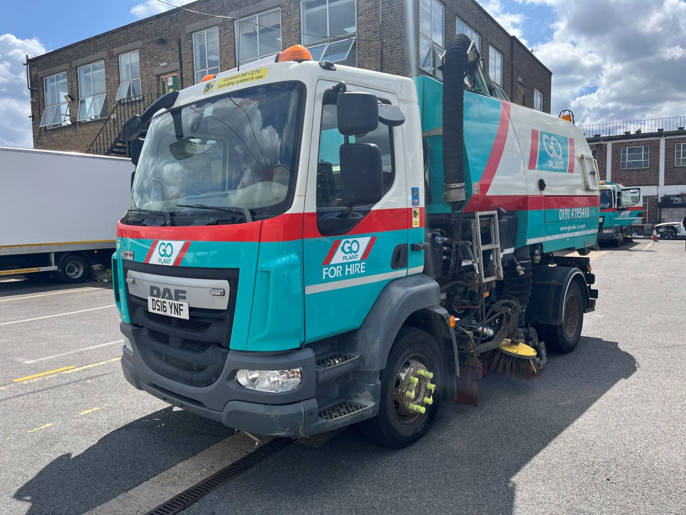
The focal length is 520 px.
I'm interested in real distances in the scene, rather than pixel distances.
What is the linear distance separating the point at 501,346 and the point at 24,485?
13.9 feet

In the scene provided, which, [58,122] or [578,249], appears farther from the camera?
[58,122]

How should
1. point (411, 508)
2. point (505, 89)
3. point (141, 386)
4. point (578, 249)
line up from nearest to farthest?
1. point (411, 508)
2. point (141, 386)
3. point (578, 249)
4. point (505, 89)

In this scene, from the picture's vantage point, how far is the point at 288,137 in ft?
10.3

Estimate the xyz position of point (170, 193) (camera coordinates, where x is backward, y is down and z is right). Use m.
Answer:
(-3.63, -0.45, -1.21)

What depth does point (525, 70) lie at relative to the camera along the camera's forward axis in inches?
906

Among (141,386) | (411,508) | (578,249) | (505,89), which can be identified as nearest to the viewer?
(411,508)

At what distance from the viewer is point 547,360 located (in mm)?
6246

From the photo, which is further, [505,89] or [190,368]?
[505,89]

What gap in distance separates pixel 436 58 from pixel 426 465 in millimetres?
14391

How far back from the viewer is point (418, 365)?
156 inches

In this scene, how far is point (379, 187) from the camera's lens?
3240 millimetres

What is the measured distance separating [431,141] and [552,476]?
2702 mm

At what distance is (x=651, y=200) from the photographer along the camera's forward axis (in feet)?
129

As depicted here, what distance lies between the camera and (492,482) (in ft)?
11.0

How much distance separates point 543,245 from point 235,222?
4.17 m

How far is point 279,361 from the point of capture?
2996mm

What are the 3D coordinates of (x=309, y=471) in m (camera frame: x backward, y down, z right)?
(-3.53, 1.46, -0.23)

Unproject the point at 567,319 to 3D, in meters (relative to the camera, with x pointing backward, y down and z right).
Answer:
(-6.55, 0.78, 2.84)

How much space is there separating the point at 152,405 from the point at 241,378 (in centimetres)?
212

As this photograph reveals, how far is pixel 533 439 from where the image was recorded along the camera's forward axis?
4008mm

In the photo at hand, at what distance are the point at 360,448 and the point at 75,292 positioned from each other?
35.8ft
